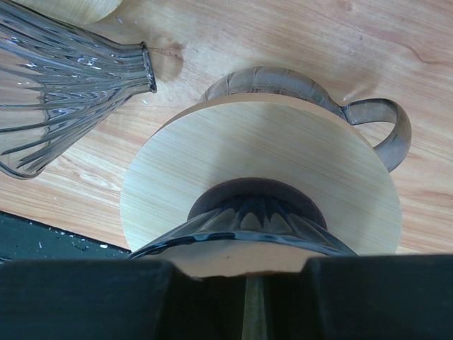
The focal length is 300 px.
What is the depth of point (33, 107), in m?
0.153
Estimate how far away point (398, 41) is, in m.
0.183
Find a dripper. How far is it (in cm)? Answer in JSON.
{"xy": [243, 220], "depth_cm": 9.6}
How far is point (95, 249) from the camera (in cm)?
30.6
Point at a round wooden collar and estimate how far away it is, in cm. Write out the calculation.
Location: (264, 156)
Opposite edges: (126, 171), (389, 175)
Apparent span = √((389 - 126)² + (175 - 171)²) = 263 px
Real span ≈ 10.1 cm
Distance = focal length × real span / apparent span = 300 × 10.1 / 263 = 11.5 cm
